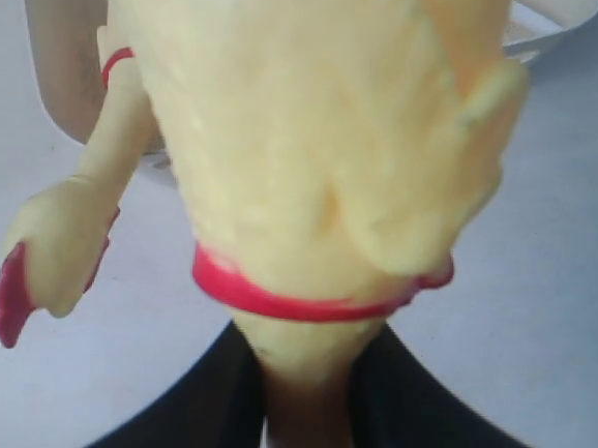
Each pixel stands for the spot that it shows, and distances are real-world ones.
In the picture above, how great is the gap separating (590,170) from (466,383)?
8.28 inches

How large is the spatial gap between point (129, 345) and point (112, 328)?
0.020 m

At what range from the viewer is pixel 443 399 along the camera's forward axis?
74 mm

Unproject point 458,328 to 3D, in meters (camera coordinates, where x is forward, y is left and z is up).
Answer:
(0.420, -0.130, -0.085)

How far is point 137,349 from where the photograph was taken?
1.356ft

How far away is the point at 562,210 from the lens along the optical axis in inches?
17.06

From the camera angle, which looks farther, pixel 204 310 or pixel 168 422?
pixel 204 310

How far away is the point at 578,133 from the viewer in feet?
1.451

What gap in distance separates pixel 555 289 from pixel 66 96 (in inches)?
15.45

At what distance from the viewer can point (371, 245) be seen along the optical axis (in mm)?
68

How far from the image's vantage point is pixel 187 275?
42.2 cm

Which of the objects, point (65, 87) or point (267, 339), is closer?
point (267, 339)

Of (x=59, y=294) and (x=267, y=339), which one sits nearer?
(x=267, y=339)

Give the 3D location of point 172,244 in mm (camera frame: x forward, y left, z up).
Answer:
(426, 105, -17)

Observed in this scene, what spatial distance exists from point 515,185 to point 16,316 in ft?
1.253

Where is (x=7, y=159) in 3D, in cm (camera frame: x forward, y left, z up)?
(43.4, 24.5, 5.4)

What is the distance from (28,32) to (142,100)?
3.08 inches

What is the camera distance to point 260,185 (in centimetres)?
6.6

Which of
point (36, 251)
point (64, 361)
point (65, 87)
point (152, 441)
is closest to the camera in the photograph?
point (152, 441)

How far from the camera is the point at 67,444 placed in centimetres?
40.3

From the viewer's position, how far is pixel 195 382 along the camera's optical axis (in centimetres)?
7.6

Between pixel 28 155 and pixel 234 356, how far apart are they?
1.380 ft

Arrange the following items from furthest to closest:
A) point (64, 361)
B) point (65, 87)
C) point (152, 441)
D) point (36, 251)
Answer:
1. point (64, 361)
2. point (65, 87)
3. point (36, 251)
4. point (152, 441)
